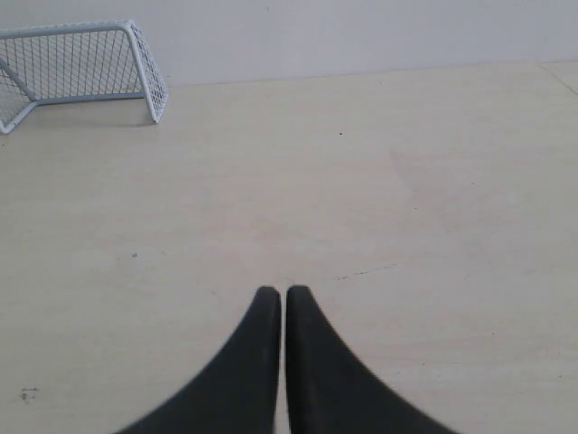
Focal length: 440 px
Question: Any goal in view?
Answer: Yes.

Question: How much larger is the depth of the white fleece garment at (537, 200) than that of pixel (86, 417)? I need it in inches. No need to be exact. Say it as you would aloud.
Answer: White fleece garment not visible.

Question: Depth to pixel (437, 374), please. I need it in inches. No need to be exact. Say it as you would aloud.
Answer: Eleven inches.

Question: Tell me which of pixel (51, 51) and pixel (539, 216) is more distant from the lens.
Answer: Pixel (51, 51).

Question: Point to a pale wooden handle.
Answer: Can't see any pale wooden handle.

